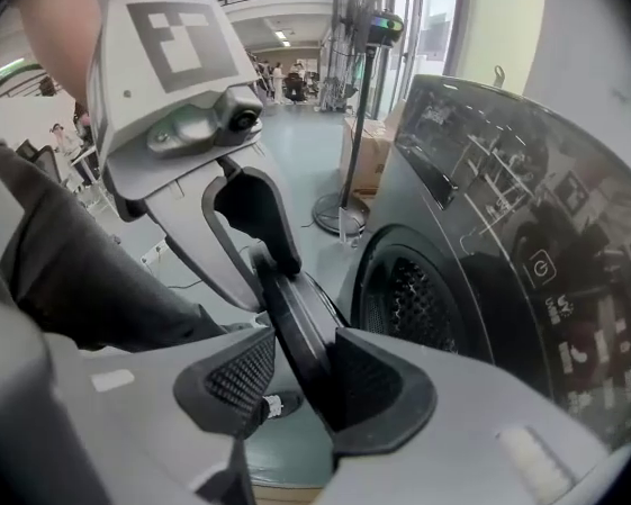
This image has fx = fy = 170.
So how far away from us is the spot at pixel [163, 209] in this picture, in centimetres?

7.9 centimetres, roughly.

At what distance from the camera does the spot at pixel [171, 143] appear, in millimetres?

Roughly 72 millimetres from the viewpoint.

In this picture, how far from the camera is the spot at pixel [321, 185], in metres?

Approximately 1.361 metres.

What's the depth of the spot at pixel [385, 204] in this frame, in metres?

It's about 0.322 metres away.

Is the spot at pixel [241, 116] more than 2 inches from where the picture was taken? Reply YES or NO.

YES.

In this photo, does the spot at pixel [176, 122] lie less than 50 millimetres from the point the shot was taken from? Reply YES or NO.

NO.

